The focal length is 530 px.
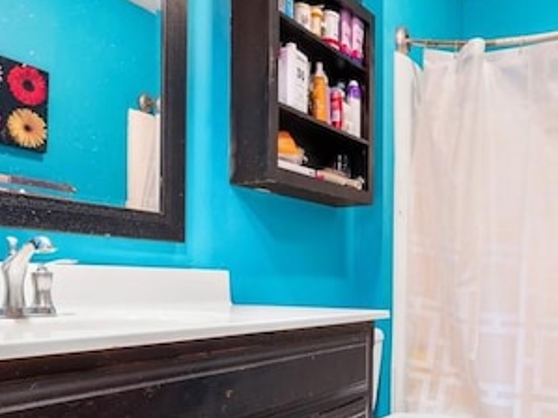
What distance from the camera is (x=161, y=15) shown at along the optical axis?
59.0 inches

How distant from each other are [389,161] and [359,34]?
50 centimetres

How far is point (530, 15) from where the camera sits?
100 inches

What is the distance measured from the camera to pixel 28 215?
121cm

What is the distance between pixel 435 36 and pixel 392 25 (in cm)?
44

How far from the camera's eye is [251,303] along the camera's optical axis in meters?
1.66

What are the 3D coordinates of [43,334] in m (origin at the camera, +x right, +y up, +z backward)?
(-0.31, -0.17, -0.76)

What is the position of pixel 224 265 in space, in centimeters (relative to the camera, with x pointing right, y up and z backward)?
(-15, -17, -159)

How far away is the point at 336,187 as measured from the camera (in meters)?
1.76

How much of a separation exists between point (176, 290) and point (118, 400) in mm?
632

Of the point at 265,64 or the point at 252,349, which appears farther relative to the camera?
the point at 265,64

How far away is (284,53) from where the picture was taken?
5.48 ft

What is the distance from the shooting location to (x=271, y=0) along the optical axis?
1.56 m

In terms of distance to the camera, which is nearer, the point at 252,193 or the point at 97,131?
the point at 97,131

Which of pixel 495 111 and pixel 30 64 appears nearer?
pixel 30 64

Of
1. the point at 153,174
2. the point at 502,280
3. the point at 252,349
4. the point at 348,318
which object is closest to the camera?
the point at 252,349

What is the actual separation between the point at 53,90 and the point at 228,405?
83 centimetres

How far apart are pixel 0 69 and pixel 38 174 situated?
22 cm

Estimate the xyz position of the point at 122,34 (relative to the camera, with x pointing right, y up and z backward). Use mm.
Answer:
(-369, 421, -1441)

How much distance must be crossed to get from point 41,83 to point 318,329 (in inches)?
32.1

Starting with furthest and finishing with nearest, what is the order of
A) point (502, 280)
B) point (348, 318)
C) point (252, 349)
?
point (502, 280) > point (348, 318) > point (252, 349)

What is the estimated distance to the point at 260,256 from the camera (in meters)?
1.71

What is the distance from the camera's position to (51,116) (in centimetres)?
131
